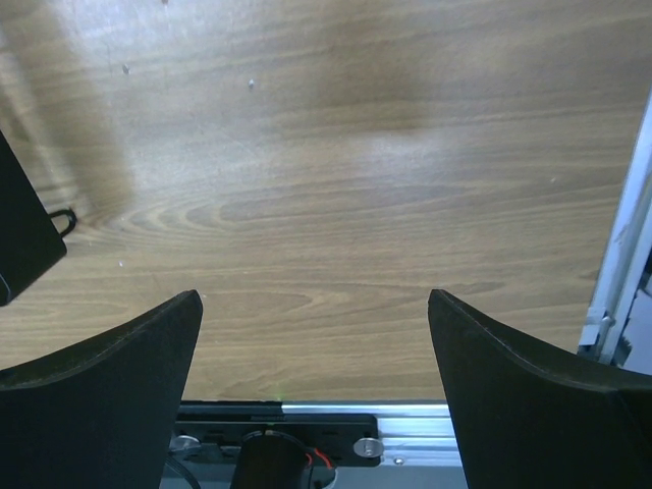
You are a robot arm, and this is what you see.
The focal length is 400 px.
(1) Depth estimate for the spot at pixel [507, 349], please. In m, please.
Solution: 0.087 m.
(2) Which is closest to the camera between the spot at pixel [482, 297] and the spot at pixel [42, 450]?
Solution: The spot at pixel [42, 450].
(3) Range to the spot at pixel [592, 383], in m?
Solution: 0.063 m.
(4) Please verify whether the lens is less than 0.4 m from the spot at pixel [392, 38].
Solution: Yes.
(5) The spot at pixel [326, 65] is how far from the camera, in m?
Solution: 0.212 m.
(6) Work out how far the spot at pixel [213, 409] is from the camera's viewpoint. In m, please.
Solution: 0.378 m.
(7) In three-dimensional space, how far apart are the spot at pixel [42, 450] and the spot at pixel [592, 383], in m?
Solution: 0.092 m.
